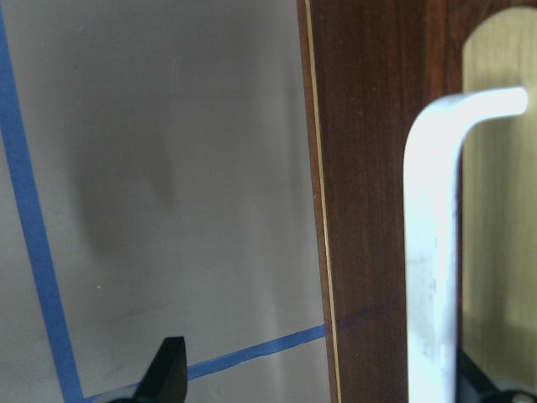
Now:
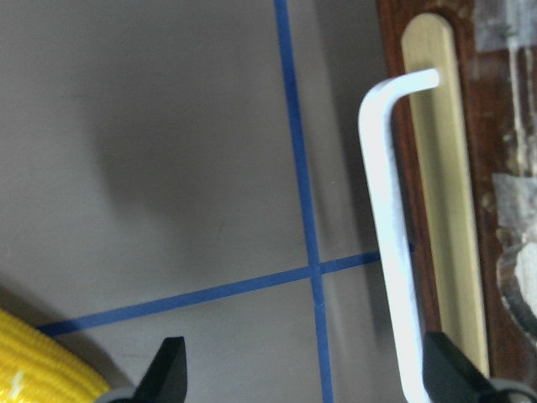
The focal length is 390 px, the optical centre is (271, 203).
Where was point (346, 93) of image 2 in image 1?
[115, 162]
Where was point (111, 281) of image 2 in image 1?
out of view
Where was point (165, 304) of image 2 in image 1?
out of view
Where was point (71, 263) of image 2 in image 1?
out of view
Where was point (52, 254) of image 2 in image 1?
out of view
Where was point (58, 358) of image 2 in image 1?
out of view
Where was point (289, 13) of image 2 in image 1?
[6, 48]
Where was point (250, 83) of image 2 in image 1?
out of view
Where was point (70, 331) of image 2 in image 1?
out of view
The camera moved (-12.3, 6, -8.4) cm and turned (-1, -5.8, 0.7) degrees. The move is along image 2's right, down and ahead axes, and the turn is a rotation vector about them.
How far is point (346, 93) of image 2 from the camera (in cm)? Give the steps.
Match in image 1: (115, 162)
Lens distortion: small
Corrected for the turn = (115, 162) rotated by (1, 5.8, -0.7) degrees = (158, 158)
Shift in x = 158 - 346 = -188 px
Pixels from centre = 158 - 271 = -113 px
Depth = (focal length · move right - pixels from centre · move ahead) / shift = (390 · (-12.3) - (-113) · (-8.4)) / (-188) = (-4797 - 949.2) / (-188) = -5746.2 / (-188) = 30.6 cm
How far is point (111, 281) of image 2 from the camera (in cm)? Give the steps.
Match in image 1: out of view, so can't triangulate
Estimated depth ≈ 27.5 cm
